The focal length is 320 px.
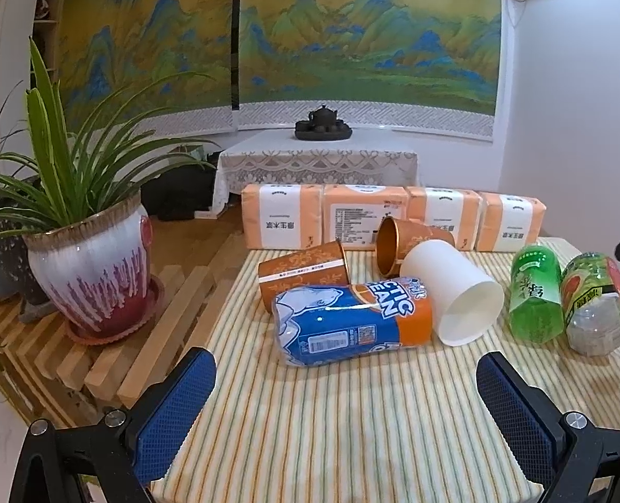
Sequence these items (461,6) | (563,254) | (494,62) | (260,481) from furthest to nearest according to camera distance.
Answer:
(494,62) > (461,6) > (563,254) > (260,481)

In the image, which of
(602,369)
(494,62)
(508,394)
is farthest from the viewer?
(494,62)

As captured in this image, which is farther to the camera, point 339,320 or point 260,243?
point 260,243

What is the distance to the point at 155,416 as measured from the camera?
0.070 meters

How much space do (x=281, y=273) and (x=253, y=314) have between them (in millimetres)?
63

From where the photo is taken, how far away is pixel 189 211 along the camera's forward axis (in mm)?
1364

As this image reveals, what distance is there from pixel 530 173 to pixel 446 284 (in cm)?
155.1

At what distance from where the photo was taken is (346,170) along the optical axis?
42.28 inches

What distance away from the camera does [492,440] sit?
0.586 ft

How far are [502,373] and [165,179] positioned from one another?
1.545 metres

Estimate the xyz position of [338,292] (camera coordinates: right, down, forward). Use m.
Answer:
(0.023, 0.033, 0.252)

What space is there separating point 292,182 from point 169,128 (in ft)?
3.746

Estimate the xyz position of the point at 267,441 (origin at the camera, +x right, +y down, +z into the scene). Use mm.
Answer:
(-34, 136, 200)

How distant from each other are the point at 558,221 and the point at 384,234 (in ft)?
4.115

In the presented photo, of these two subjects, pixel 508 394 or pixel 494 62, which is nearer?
pixel 508 394

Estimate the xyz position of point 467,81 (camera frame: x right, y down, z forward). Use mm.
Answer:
(857, -973, 1447)

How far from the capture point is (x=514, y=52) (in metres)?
1.292

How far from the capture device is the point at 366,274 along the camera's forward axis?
392 mm

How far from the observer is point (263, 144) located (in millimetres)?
1217

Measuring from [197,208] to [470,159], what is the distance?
153.4cm

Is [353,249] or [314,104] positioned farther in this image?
[314,104]

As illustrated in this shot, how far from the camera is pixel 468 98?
1.495m

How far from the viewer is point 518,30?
1186 mm
